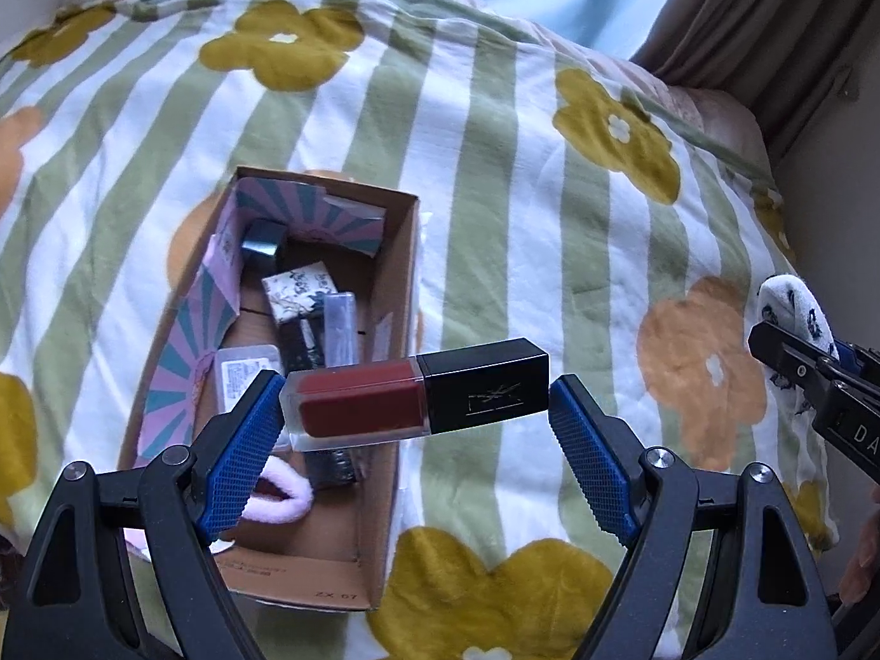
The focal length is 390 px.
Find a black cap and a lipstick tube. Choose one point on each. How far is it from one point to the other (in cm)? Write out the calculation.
Black cap: pixel (502, 380), depth: about 11.4 cm
Lipstick tube: pixel (424, 395), depth: about 11.0 cm
Gap across the image: about 2.4 cm
Depth gap = 11.4 - 11.0 = 0.4 cm
Distance = sqrt(gap across the image^2 + depth gap^2) = sqrt(2.4^2 + 0.4^2) = 2.4 cm
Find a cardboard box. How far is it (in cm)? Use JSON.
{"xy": [322, 561], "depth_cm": 23.3}
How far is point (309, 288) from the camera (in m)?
0.347
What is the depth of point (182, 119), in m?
0.411
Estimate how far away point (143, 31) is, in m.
0.509
